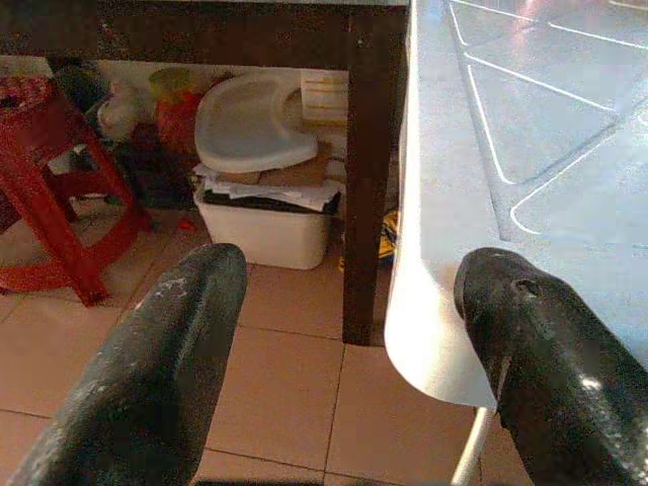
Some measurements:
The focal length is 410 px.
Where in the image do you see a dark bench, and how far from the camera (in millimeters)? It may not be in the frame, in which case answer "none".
(204, 30), 474 mm
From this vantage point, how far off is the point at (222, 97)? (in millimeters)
1051 mm.
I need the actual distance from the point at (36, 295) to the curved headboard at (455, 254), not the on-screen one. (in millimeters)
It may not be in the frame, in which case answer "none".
none
